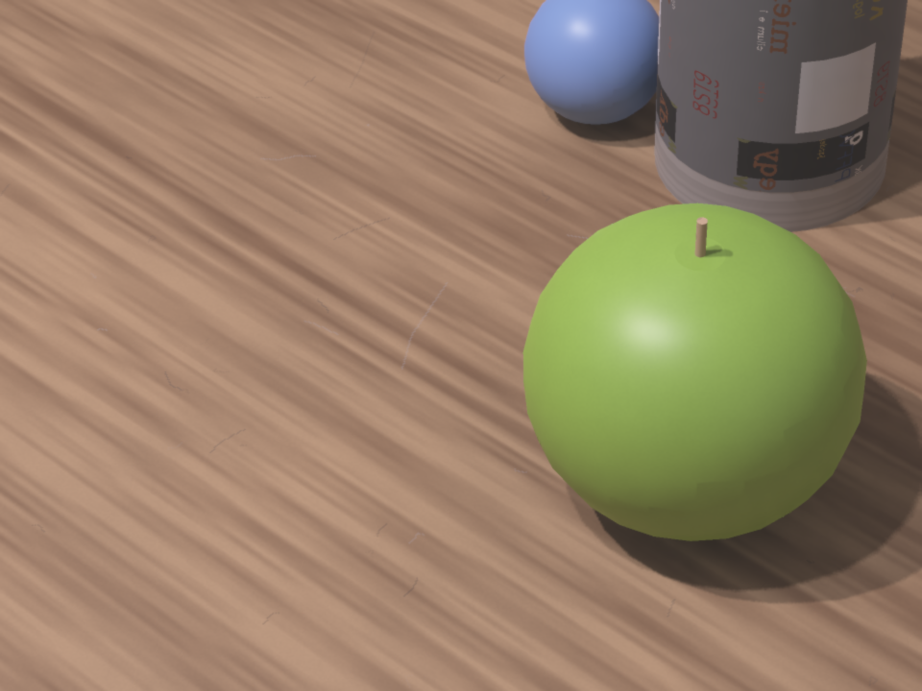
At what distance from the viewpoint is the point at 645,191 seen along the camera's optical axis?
678mm

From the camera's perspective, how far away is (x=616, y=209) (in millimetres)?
672

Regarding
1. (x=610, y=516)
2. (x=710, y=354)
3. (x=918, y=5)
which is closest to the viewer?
(x=710, y=354)

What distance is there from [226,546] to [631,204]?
0.552 feet

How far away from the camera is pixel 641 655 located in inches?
21.81

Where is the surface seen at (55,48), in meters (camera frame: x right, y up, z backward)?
(-0.129, 0.094, -0.736)

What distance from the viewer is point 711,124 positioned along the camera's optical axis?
2.115ft

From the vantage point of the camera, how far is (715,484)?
536mm

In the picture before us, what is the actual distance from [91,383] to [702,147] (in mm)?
182

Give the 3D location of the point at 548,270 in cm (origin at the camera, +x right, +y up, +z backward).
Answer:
(2.5, 2.1, -65.4)

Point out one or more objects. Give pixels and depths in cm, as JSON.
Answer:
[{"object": "ball", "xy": [594, 58], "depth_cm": 67.0}]

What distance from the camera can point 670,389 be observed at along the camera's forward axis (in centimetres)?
52.8

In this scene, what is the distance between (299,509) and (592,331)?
0.10 meters

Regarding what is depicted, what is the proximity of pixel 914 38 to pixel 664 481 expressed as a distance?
0.25 metres

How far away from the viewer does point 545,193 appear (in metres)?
0.68

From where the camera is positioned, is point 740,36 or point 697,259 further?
point 740,36

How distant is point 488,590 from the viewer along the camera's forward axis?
0.57 metres

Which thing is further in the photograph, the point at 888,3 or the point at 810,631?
the point at 888,3
